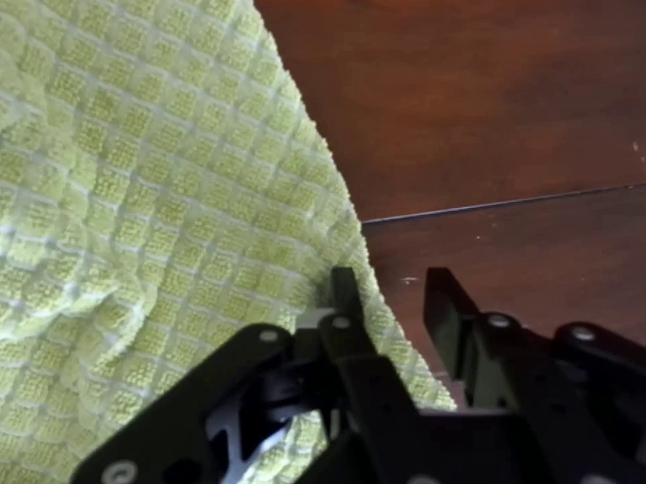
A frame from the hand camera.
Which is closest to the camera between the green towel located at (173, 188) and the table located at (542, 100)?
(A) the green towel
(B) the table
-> A
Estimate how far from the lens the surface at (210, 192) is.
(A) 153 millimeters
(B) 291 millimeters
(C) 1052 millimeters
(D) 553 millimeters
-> A
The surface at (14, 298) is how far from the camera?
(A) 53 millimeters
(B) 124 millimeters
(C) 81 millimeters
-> B
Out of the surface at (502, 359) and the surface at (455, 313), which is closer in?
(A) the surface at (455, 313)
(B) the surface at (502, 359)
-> B
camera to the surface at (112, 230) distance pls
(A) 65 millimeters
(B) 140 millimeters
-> B
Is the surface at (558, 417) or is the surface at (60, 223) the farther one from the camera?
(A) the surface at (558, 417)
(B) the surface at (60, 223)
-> B
